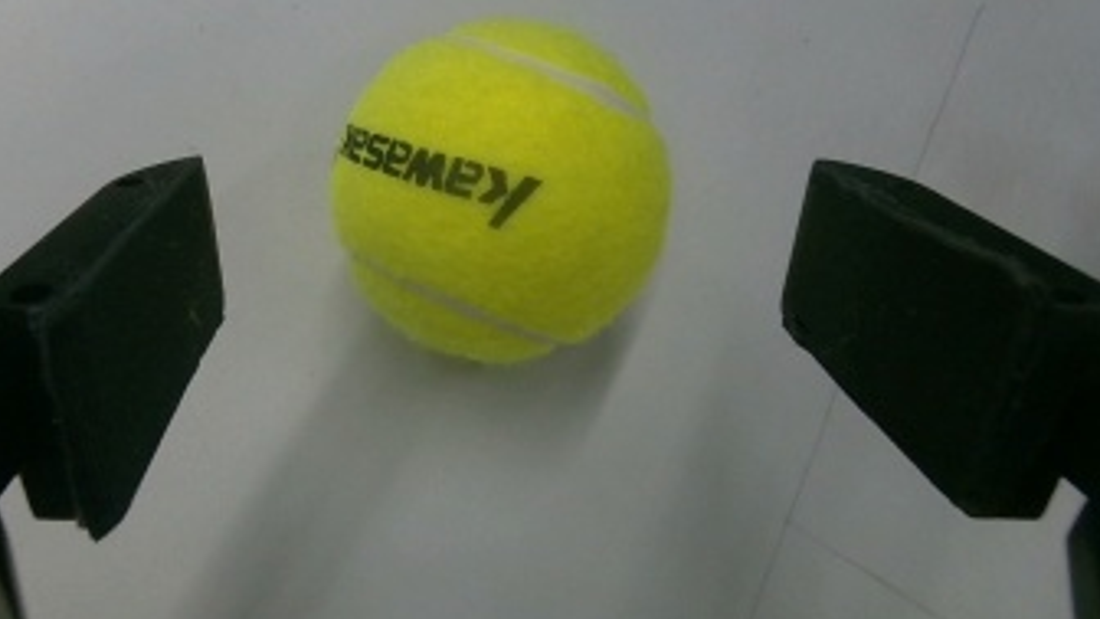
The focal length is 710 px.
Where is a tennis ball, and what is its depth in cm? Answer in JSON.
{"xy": [502, 168], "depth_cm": 11.3}
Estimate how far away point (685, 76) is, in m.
0.21
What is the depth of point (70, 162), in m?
0.17
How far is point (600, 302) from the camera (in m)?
0.12
